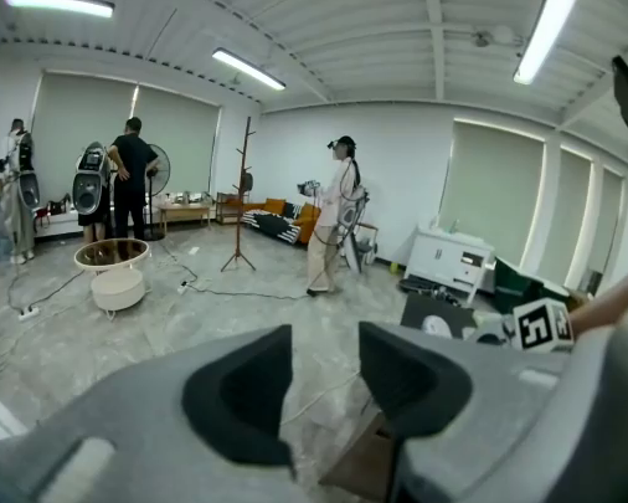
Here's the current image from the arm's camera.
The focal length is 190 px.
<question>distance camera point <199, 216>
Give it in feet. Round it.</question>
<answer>Approx. 10 ft.</answer>
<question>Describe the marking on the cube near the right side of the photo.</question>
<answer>A blocky black-and-white square marker</answer>
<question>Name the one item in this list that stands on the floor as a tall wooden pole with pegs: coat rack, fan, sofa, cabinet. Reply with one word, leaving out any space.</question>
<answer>Coatrack</answer>
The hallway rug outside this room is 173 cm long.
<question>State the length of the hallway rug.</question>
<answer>The hallway rug is 173 cm long.</answer>
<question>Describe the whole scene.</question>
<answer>A wide-angle view shows a bright room with white walls, pale green window blinds and strip lights on the ceiling. Several people stand around the room, some wearing bulky backpack-like equipment, among furniture such as a coat stand, a round table and a white cabinet. Dark gripper jaws fill part of the foreground.</answer>
